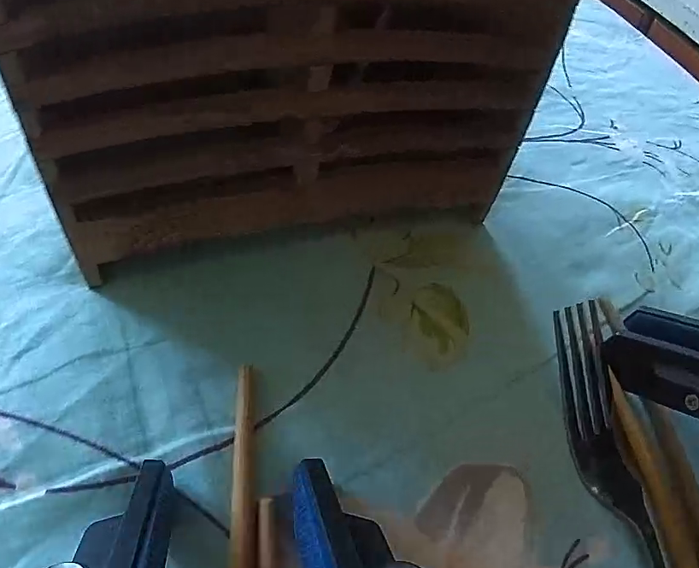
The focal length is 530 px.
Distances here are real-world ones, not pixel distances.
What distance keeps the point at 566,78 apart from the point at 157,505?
0.891 feet

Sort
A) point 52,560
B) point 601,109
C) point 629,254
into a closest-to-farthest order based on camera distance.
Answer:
1. point 52,560
2. point 629,254
3. point 601,109

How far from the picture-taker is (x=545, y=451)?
5.35 inches

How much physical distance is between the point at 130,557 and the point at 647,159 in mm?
256

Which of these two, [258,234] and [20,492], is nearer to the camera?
[20,492]

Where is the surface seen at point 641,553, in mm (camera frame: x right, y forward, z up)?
(85, 121, -68)

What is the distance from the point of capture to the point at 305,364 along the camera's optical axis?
141mm

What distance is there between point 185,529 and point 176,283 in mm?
71

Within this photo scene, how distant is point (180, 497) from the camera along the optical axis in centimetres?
11.5

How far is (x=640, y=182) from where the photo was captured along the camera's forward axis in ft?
0.701

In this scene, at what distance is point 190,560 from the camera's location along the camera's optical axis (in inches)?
4.20

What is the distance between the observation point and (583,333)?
158 mm

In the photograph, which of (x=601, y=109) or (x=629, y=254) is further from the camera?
(x=601, y=109)

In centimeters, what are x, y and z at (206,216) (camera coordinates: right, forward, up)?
(-3.8, 14.2, 1.8)

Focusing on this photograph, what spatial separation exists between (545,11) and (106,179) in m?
0.115

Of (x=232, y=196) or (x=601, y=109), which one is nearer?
(x=232, y=196)

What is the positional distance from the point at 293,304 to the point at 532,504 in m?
0.085

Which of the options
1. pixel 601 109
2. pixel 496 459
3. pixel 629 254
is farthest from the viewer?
pixel 601 109

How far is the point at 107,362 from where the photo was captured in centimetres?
13.2

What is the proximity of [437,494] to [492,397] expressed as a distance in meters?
0.032

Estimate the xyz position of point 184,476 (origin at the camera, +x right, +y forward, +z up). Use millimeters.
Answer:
(-38, 119, -45)

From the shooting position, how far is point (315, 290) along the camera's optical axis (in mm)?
156

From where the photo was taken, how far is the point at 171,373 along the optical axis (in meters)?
0.134
